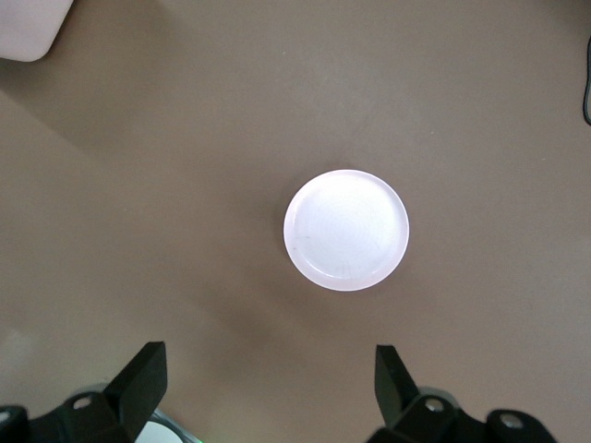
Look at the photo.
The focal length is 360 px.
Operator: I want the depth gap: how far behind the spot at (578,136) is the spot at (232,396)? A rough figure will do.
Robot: Around 0.13 meters
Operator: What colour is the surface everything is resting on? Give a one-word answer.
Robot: Brown
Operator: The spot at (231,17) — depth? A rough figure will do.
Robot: Around 0.51 meters
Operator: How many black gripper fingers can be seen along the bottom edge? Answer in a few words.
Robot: Two gripper fingers
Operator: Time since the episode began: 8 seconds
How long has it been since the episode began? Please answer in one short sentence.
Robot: It has been 8 seconds since the episode began.
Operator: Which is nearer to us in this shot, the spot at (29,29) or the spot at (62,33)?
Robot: The spot at (29,29)
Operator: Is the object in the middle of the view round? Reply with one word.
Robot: Yes
